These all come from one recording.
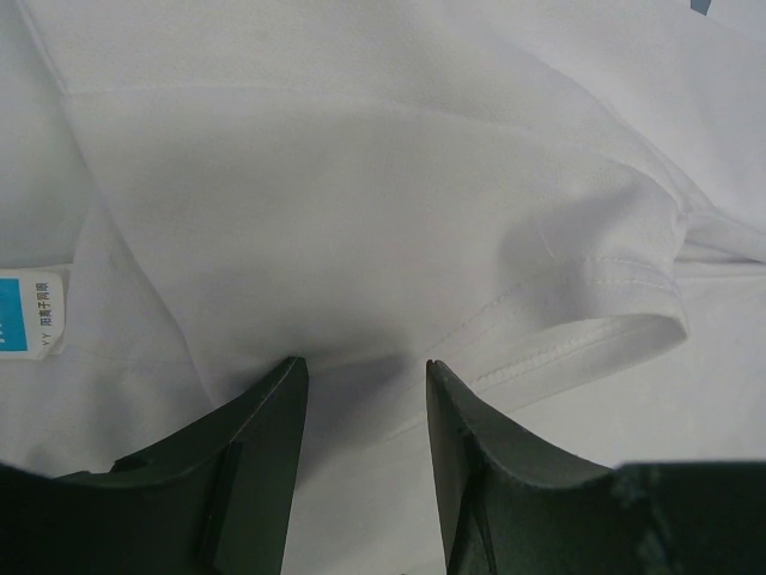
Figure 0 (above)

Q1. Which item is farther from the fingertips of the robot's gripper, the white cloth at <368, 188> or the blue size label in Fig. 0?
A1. The blue size label

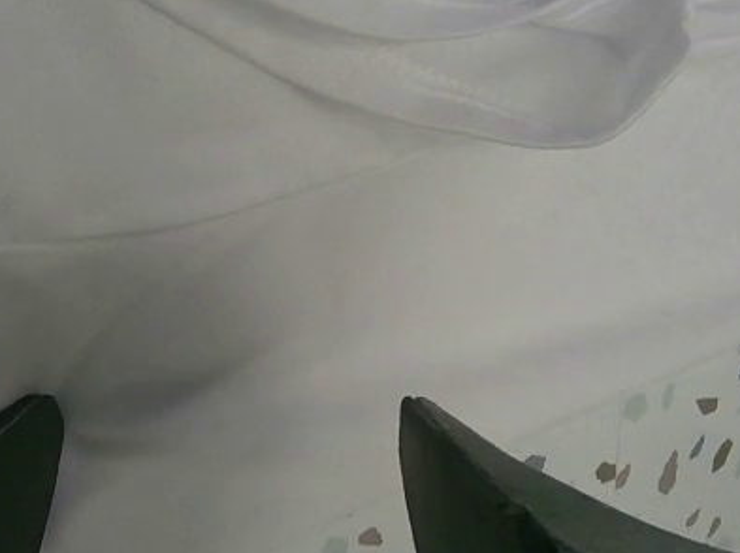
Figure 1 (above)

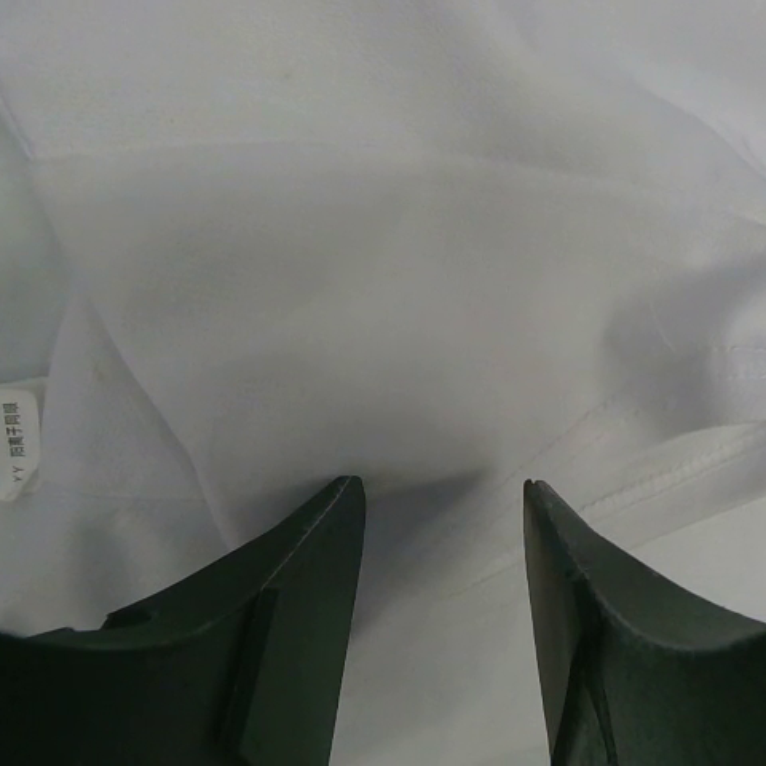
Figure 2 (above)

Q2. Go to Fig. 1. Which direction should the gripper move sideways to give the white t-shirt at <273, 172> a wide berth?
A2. Left

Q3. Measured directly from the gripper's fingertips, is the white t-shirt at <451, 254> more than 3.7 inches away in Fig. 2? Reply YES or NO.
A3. NO

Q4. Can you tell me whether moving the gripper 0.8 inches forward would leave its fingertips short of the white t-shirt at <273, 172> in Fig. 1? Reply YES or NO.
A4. YES

